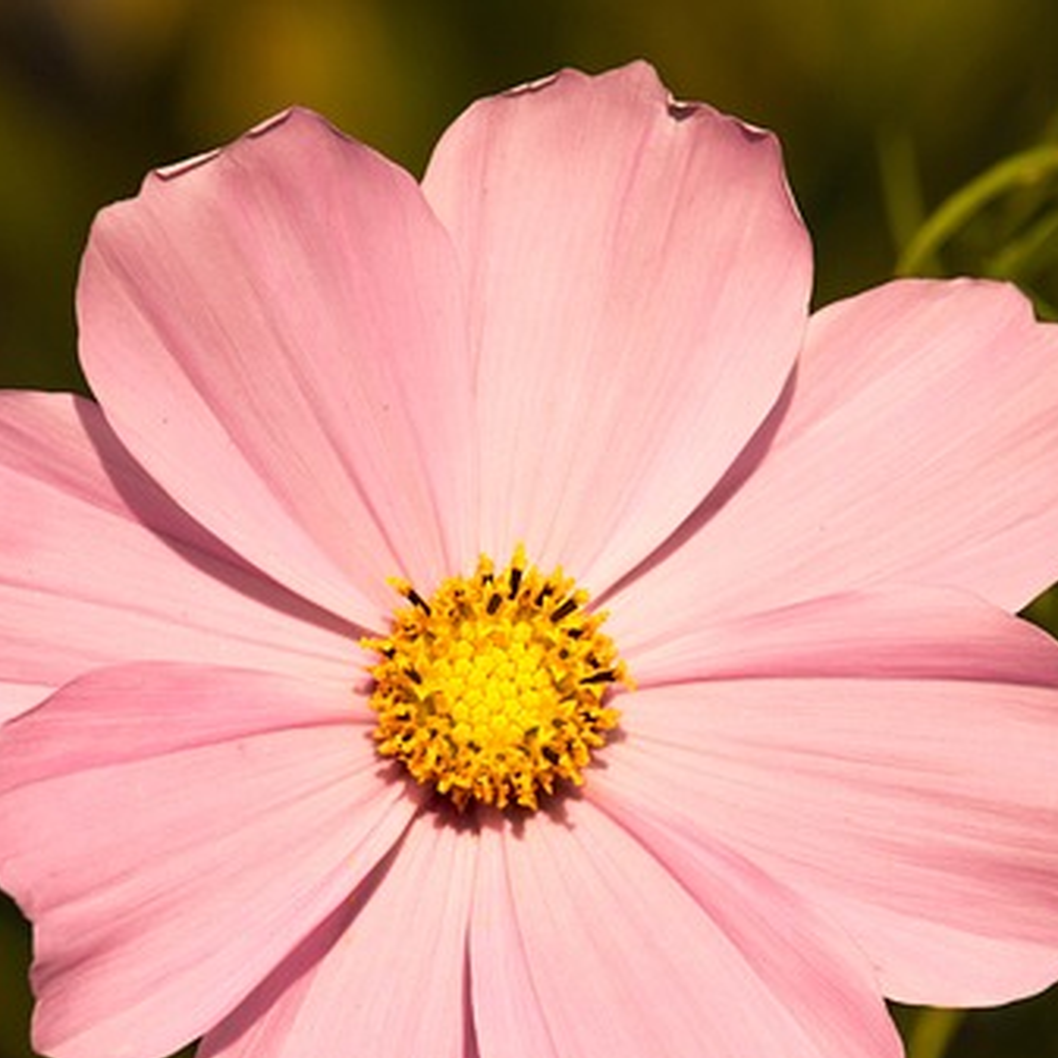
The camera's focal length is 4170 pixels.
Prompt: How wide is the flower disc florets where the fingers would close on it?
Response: 1.5 centimetres.

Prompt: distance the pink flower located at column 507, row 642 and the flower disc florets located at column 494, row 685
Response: 0.4 centimetres.

